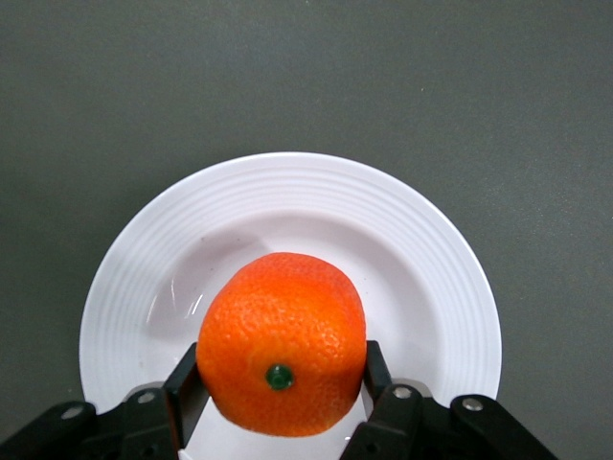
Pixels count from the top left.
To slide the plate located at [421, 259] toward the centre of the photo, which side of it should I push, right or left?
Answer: Right.
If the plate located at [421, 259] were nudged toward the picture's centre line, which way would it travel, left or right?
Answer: Left.
